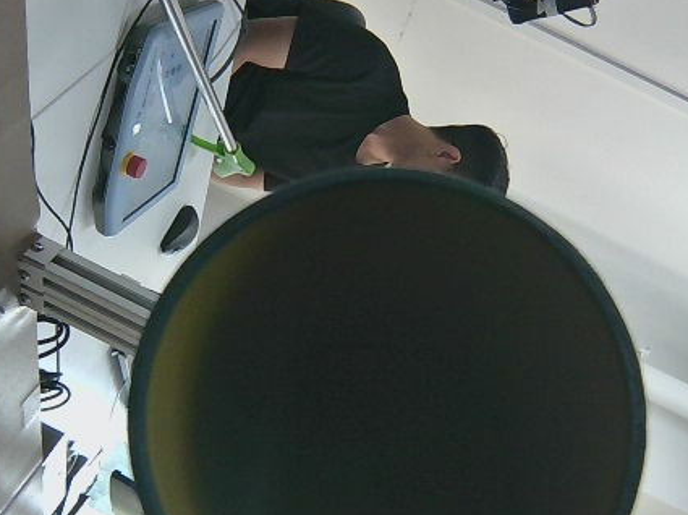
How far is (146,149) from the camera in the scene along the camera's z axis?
3.346ft

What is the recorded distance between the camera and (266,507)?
0.15 meters

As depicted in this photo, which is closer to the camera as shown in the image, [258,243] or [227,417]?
[258,243]

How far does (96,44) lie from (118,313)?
0.35 metres

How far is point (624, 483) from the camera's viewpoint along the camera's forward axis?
0.12 metres

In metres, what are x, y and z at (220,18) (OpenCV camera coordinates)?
(-0.172, -0.333, 1.077)

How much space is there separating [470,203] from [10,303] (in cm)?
59.5

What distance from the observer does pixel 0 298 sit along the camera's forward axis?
24.29 inches

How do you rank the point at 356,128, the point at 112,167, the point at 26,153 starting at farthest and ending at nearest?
1. the point at 356,128
2. the point at 112,167
3. the point at 26,153

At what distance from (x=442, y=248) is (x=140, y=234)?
1169mm

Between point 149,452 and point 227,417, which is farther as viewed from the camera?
point 227,417

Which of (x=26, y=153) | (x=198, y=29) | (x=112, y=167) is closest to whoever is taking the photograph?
(x=26, y=153)

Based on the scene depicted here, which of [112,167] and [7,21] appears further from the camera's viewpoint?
[112,167]

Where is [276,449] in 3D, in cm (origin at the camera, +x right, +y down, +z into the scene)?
(-1.5, 4.2, 16.4)

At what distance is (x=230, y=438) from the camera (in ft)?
0.50

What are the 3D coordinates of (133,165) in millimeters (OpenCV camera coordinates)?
(-265, -115, 958)

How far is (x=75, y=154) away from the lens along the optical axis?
2.906 feet

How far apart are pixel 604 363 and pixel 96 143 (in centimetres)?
88.5

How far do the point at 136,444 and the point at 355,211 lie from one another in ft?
0.17

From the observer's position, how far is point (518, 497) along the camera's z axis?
0.469 ft

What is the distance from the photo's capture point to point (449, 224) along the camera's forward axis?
133 millimetres

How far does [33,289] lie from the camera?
0.63 metres

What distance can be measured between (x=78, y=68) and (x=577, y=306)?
0.78 m
